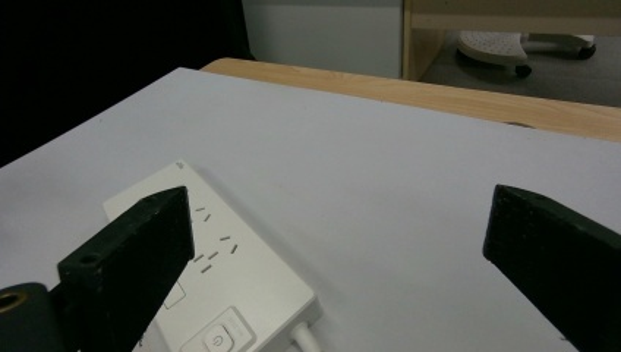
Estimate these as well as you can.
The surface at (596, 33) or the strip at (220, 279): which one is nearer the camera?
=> the strip at (220, 279)
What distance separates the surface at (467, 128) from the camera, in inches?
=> approximately 12.8 inches
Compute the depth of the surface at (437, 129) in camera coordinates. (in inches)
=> approximately 13.1 inches
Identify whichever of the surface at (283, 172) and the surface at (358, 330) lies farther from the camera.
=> the surface at (283, 172)
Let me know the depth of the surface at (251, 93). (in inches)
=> approximately 18.3 inches
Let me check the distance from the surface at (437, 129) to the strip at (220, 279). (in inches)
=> approximately 10.1 inches
